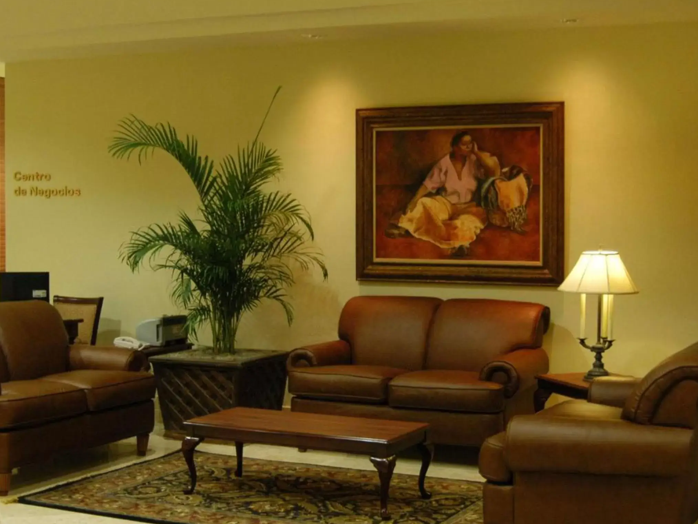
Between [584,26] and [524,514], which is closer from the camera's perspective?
[524,514]

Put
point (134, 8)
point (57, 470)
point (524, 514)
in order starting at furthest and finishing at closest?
point (134, 8)
point (57, 470)
point (524, 514)

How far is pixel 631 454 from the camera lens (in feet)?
15.8

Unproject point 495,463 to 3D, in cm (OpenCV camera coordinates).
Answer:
(67, 93, 511)

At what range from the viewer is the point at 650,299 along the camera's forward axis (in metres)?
7.73

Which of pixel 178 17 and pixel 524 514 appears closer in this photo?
pixel 524 514

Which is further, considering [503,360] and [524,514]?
[503,360]

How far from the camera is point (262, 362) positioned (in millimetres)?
8083

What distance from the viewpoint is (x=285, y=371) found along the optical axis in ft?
27.8

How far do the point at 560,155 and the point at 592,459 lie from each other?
11.5ft

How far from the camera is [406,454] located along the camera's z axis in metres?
7.60

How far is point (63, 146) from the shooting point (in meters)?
9.86

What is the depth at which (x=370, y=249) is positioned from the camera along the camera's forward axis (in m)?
8.58

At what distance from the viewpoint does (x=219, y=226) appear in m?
8.25

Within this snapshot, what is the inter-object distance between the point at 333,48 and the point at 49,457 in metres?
3.86

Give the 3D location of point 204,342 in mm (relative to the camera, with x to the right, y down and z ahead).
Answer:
(-1212, 677, 9321)

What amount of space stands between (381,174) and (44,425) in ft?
10.6

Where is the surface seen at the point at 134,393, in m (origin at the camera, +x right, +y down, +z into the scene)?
(-1.40, 0.86, 7.26)

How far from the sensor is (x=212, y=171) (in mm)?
8976

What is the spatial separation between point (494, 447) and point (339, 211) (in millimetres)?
3887

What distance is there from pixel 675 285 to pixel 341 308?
8.40ft

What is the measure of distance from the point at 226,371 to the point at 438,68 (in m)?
2.74

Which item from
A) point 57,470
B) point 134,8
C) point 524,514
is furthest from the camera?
point 134,8
